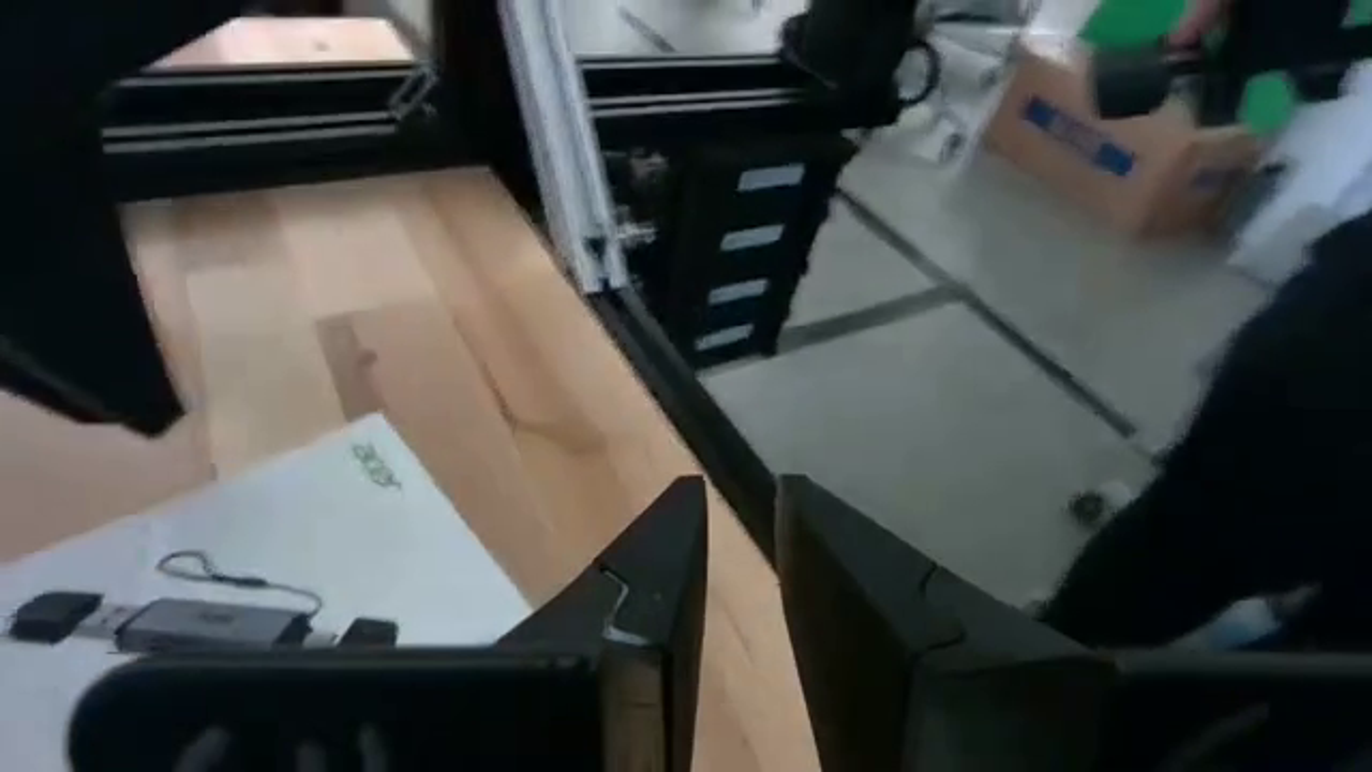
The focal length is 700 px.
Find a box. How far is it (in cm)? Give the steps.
Pixel: (1150, 170)
Endpoints: (1008, 88), (1225, 200)
Apparent size = √((1225 − 1008)² + (200 − 88)²) = 244 px
Real size ≈ 73.0 cm
Distance = focal length × real size / apparent size = 700 × 73.0 / 244 = 209.4 cm
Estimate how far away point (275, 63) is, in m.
0.324
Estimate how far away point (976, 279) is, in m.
1.640
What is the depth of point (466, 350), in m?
0.237
